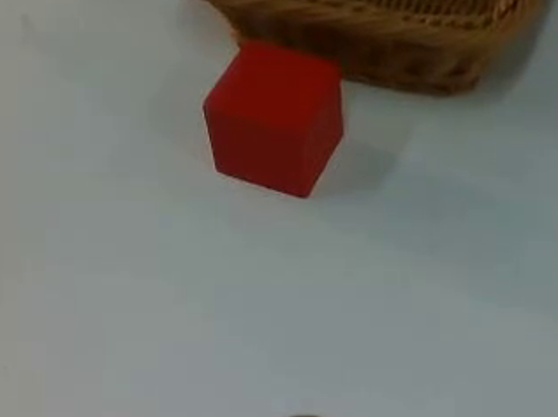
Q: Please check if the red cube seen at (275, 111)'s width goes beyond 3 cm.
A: Yep
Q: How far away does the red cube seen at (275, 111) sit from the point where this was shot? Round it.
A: Depth: 0.48 m.
